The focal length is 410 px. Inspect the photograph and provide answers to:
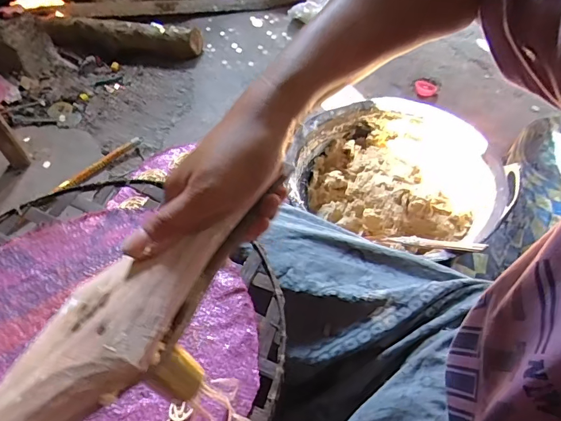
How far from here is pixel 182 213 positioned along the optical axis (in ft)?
0.779

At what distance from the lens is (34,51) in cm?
129.1

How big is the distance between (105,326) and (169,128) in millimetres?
1023

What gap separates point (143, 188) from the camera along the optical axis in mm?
520

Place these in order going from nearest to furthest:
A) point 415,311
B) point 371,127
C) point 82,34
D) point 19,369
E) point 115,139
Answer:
point 19,369, point 415,311, point 371,127, point 115,139, point 82,34

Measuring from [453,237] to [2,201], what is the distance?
1.038m

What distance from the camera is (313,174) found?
93.2cm

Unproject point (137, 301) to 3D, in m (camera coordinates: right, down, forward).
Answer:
(-0.079, 0.050, 0.230)

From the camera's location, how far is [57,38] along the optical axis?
1358 mm

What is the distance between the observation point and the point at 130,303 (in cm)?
22.9

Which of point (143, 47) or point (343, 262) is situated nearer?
point (343, 262)

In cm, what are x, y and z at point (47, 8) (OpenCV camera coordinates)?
(-80.8, -69.9, 143.1)

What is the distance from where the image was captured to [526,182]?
3.275 feet

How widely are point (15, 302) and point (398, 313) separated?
1.346 ft

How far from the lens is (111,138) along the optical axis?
3.817 ft

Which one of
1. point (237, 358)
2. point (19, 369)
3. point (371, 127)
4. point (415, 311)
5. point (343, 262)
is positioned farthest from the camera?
point (371, 127)

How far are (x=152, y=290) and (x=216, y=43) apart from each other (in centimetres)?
134.8

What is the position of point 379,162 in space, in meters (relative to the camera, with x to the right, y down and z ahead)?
(0.215, -0.105, 0.900)

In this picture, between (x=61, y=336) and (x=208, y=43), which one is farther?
(x=208, y=43)

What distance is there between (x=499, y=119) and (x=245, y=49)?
80.7cm

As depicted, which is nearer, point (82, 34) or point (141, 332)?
point (141, 332)

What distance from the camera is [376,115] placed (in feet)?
3.090

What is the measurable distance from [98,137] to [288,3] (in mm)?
843
